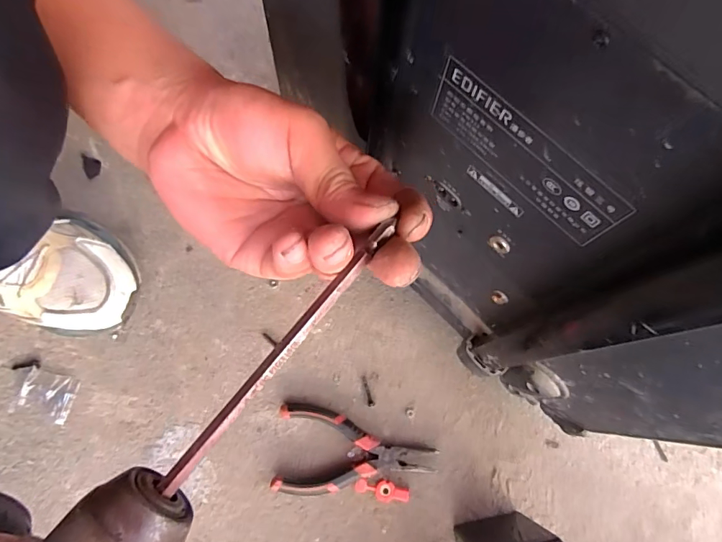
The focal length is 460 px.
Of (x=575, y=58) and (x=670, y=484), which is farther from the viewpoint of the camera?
(x=670, y=484)

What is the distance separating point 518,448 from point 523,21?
1.256ft

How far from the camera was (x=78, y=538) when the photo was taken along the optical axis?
136 millimetres

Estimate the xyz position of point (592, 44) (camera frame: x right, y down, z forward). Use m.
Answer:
(0.065, -0.064, 0.133)

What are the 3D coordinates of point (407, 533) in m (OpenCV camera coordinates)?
(0.041, 0.232, 0.407)

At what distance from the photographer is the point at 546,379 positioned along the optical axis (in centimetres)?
33.2

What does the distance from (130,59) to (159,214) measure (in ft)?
0.899

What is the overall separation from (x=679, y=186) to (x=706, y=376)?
10.3 centimetres

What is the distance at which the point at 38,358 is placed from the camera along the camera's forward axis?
0.434 meters

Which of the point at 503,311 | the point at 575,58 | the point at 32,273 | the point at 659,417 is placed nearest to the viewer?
the point at 575,58

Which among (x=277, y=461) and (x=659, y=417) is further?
(x=277, y=461)

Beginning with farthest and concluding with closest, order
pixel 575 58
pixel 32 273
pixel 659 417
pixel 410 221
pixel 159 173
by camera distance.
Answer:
pixel 32 273, pixel 659 417, pixel 159 173, pixel 410 221, pixel 575 58

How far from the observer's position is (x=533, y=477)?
423mm

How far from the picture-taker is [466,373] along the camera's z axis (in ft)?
1.477

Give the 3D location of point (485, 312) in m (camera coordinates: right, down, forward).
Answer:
(0.092, 0.031, 0.345)

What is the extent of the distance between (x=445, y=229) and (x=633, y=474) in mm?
313

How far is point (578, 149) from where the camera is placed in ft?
0.547

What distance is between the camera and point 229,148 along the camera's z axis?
0.200 metres

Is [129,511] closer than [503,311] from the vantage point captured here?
Yes

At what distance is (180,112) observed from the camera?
0.209m

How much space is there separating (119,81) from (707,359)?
28.7 cm

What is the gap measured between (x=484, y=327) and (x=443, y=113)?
0.644 ft

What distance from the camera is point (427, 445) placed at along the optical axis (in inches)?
16.70
